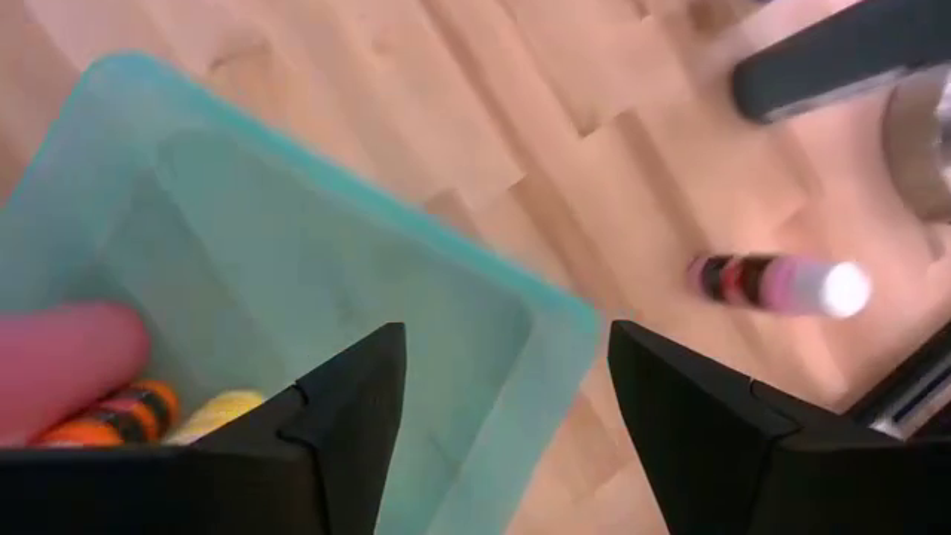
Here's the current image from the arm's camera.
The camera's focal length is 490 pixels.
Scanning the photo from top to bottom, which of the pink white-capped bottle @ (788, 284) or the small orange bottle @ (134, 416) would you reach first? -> The pink white-capped bottle
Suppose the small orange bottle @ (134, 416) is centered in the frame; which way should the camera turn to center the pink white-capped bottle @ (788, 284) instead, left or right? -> Right
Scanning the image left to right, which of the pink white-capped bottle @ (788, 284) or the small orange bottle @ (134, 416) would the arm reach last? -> The pink white-capped bottle
